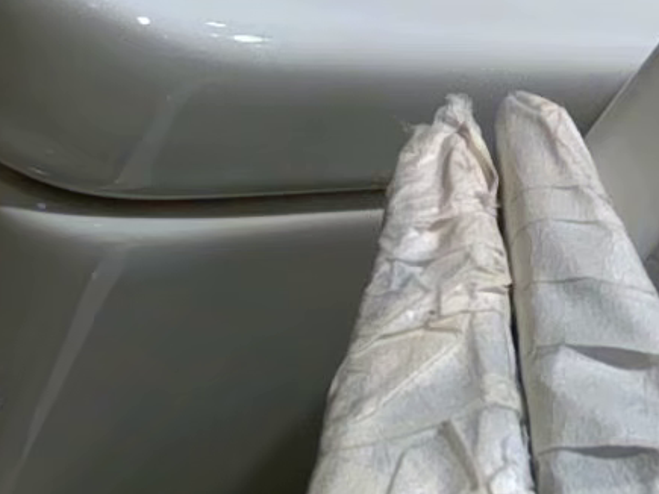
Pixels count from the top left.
Q1. Roughly how far is the point at (87, 390) from the point at (147, 285) in the actual scene? [m] Answer in JSON.
A1. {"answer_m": 0.023}

Q2. Please report the distance between the lens and the point at (635, 108). [m] Answer in JSON.
A2. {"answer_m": 0.122}

Q3. Could you check which is nearer to the camera, the point at (346, 212) or the point at (6, 278)? Answer in JSON.
A3. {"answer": "point at (6, 278)"}

Q4. So how far away from us is the point at (147, 285) in this picture? [m] Answer in JSON.
A4. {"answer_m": 0.145}

Q5. Which one is more in the foreground, the point at (65, 382) or the point at (129, 171)? Answer in JSON.
A5. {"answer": "point at (129, 171)"}

Q6. distance from camera to the point at (87, 390)? [m] Answer in JSON.
A6. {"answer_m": 0.156}

